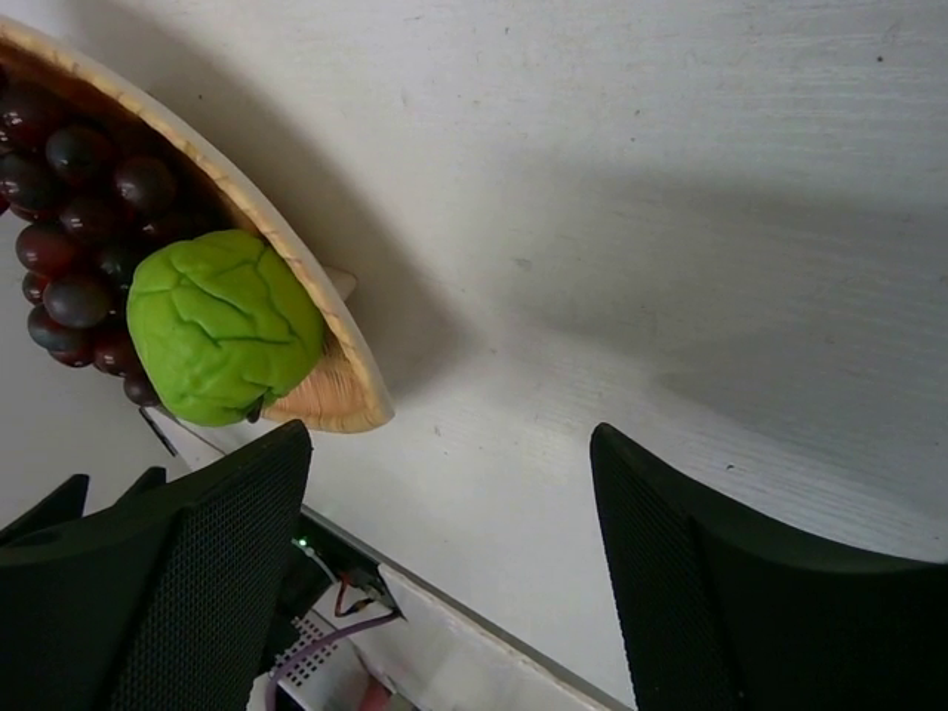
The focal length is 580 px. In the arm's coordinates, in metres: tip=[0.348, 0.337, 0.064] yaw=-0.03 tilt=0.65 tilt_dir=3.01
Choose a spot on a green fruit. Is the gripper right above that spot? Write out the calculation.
Green fruit: at (225, 326)
Where the gripper would land: (550, 326)
Offset right in the picture ≈ -0.092 m
Offset up in the picture ≈ -0.013 m
Picture right, in the arm's axes = (cos(yaw), sin(yaw)) = (cos(-0.03), sin(-0.03)) = (1.000, -0.030)
Picture up, in the arm's axes = (-sin(yaw), cos(yaw)) = (0.030, 1.000)
Move = offset right * picture right + offset up * picture up = -0.092 * (1.000, -0.030) + (-0.013) * (0.030, 1.000) = (-0.092, -0.010) m
Goal = tip + move = (0.348, 0.337) + (-0.092, -0.010) = (0.256, 0.327) m
Length of the move = sqrt((-0.092)^2 + (-0.010)^2) = 0.093 m
Lined up (within 0.02 m)? 0.093 >= 0.02, so no
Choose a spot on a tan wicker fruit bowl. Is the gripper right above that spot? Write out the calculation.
Tan wicker fruit bowl: at (344, 396)
Where the gripper would land: (550, 326)
Offset right in the picture ≈ -0.083 m
Offset up in the picture ≈ -0.074 m
Picture right, in the arm's axes = (cos(yaw), sin(yaw)) = (cos(-0.03), sin(-0.03)) = (1.000, -0.030)
Picture up, in the arm's axes = (-sin(yaw), cos(yaw)) = (0.030, 1.000)
Move = offset right * picture right + offset up * picture up = -0.083 * (1.000, -0.030) + (-0.074) * (0.030, 1.000) = (-0.085, -0.072) m
Goal = tip + move = (0.348, 0.337) + (-0.085, -0.072) = (0.263, 0.265) m
Length of the move = sqrt((-0.085)^2 + (-0.072)^2) = 0.111 m
Lined up (within 0.02 m)? 0.111 >= 0.02, so no
